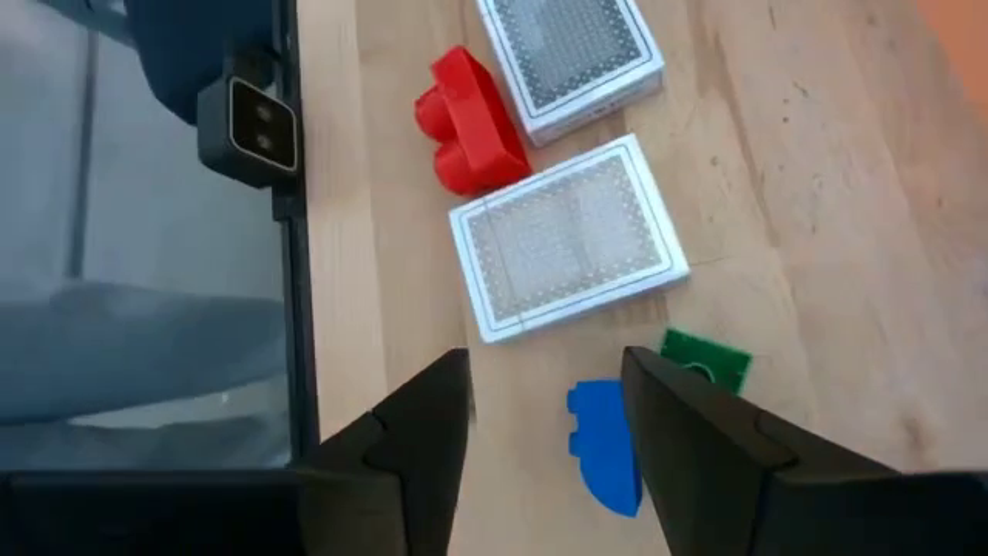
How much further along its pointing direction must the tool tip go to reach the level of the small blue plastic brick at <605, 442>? 5.2cm along the approach axis.
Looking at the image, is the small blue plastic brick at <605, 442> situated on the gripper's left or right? Right.
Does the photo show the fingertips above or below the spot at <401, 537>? The fingertips appear above the spot at <401, 537> in the photo.
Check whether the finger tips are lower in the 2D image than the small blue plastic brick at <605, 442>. No.
